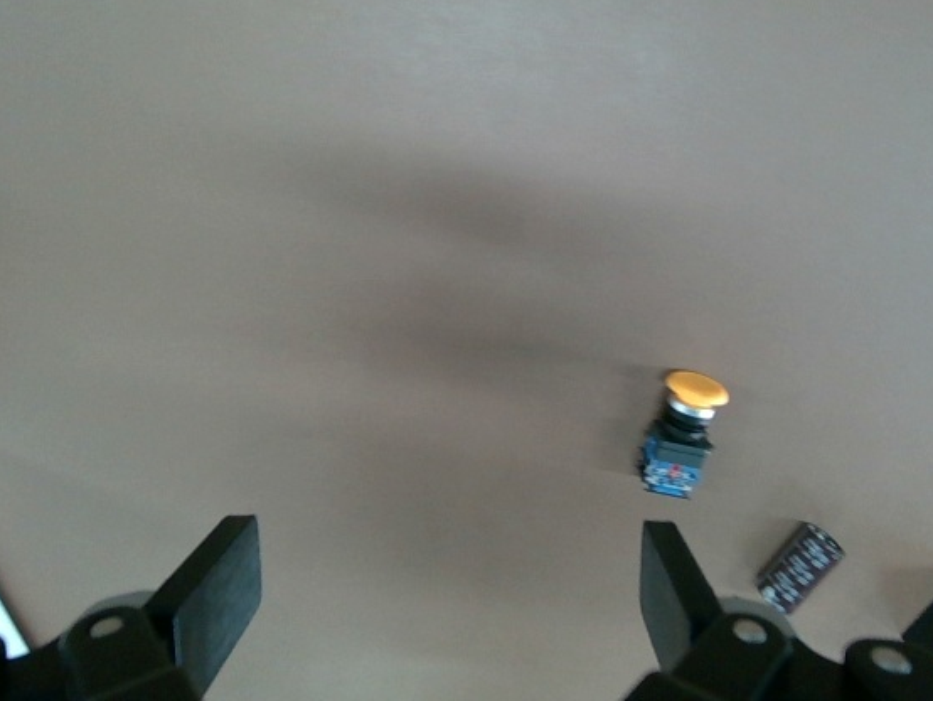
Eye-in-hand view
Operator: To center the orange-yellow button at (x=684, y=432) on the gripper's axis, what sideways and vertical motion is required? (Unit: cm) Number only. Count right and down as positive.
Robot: +13.4, +5.7
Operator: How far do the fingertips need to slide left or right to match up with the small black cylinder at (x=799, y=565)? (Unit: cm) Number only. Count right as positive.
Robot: +22.4
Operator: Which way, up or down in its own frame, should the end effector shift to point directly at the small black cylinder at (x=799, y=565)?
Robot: down
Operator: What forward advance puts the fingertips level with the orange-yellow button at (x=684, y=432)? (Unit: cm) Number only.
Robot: 25.3
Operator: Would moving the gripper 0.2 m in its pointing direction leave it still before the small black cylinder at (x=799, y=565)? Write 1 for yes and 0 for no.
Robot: 1
